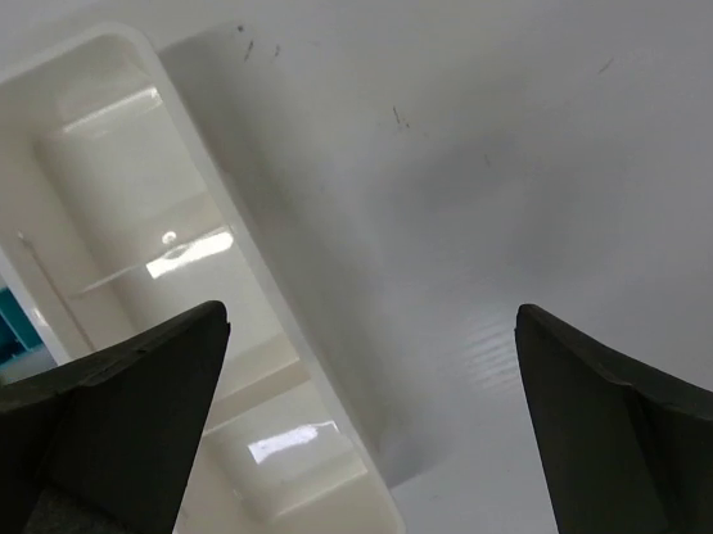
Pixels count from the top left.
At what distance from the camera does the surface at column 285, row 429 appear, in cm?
Approximately 29.3 centimeters.
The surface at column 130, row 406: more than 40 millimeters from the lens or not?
Yes
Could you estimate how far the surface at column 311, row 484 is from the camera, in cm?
30.0 centimeters, roughly.
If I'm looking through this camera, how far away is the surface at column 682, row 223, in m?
Its depth is about 0.287 meters.
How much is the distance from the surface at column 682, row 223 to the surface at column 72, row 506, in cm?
Looks like 32.1 centimeters.
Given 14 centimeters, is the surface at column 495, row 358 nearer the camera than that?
No
